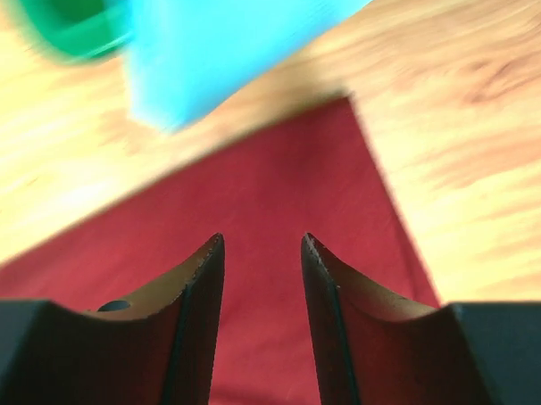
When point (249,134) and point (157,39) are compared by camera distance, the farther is point (249,134).
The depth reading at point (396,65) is 16.1 cm.
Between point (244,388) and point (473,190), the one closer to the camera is point (473,190).
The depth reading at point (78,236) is 20.4 cm.
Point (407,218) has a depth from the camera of 18.5 cm.
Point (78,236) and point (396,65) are 19.8 cm apart.
